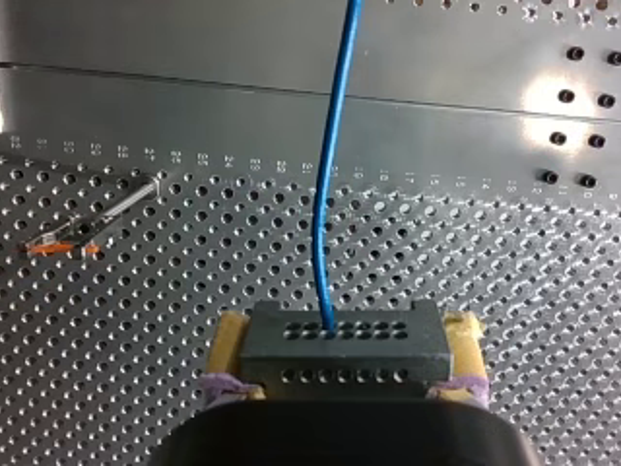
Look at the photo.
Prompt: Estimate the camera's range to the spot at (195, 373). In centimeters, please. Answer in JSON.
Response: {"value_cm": 50.7}

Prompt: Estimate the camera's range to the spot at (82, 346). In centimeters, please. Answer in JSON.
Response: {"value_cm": 50.0}

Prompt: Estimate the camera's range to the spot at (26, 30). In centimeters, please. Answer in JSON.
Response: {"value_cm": 43.0}

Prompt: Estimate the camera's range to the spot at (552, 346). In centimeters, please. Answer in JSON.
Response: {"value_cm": 48.5}

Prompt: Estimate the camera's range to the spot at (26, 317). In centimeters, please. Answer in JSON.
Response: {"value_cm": 49.7}

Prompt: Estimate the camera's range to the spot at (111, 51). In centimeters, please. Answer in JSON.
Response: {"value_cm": 43.2}

